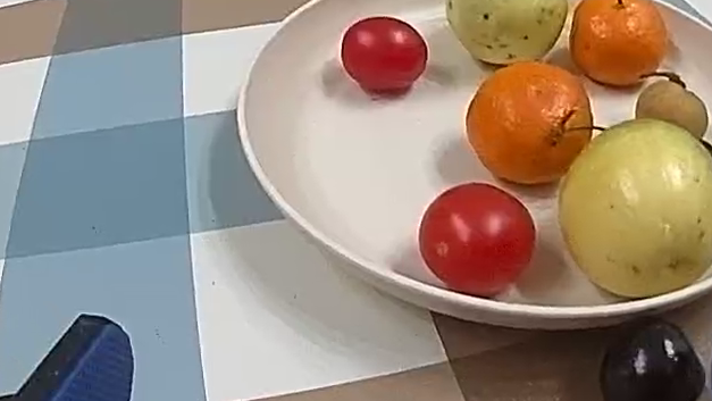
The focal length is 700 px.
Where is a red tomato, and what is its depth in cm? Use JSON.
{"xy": [475, 231], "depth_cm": 18.0}
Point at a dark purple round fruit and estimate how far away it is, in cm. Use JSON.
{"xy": [652, 374], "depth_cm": 15.2}
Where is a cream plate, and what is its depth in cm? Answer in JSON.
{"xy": [349, 164], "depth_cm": 24.0}
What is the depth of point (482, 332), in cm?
18.9
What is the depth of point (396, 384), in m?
0.174
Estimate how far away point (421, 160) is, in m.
0.243
